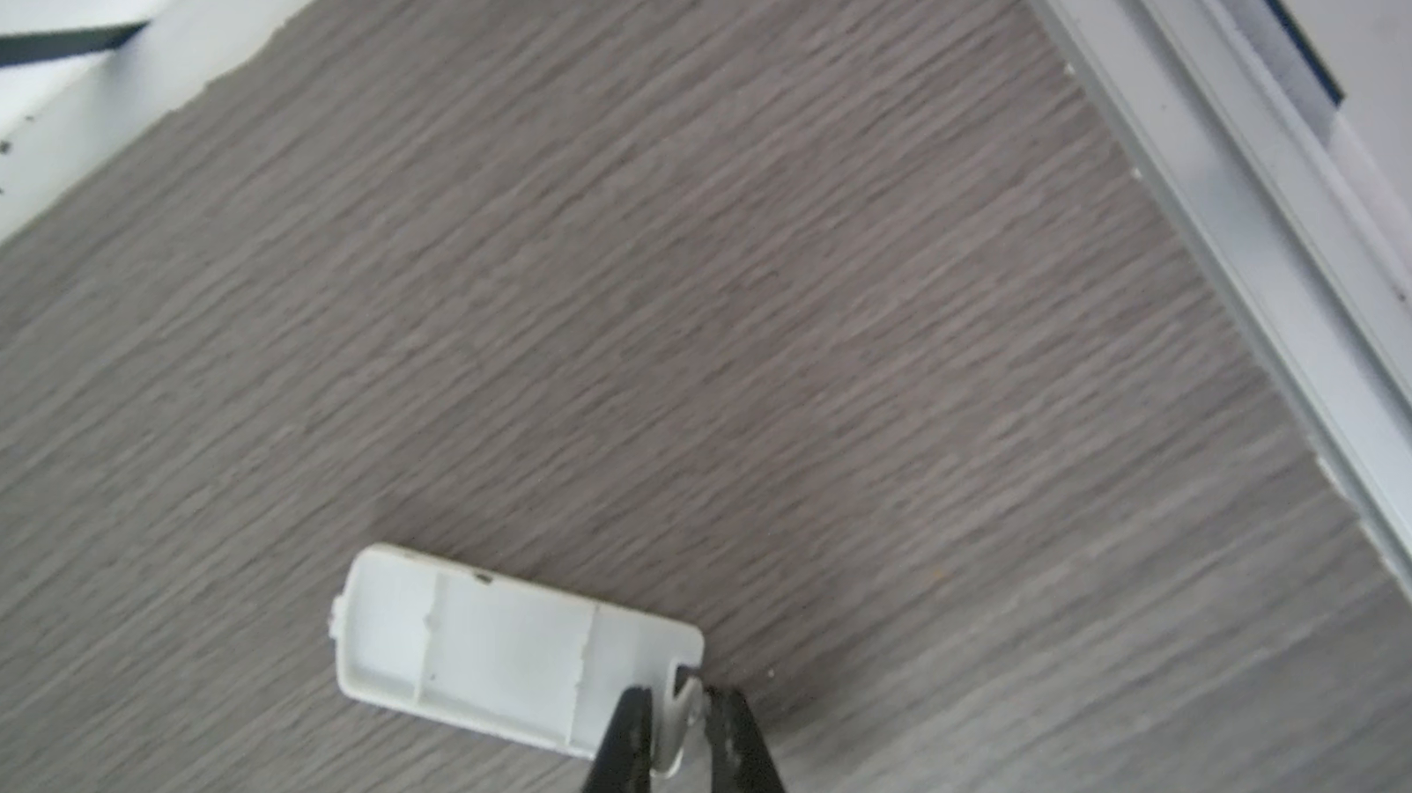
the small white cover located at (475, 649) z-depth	101 mm
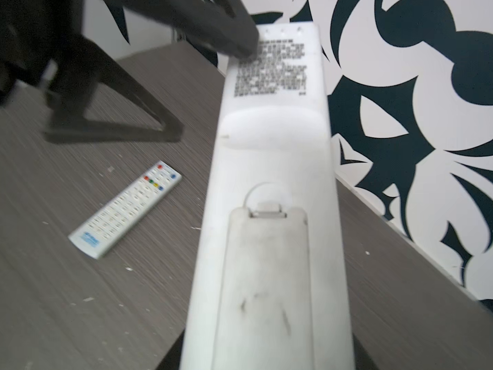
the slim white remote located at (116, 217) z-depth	362 mm
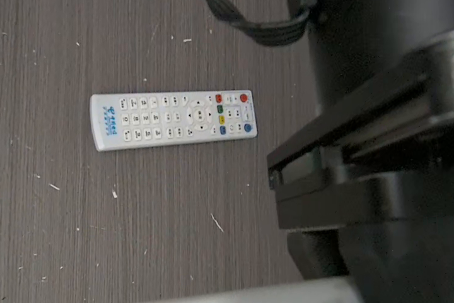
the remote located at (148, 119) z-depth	412 mm
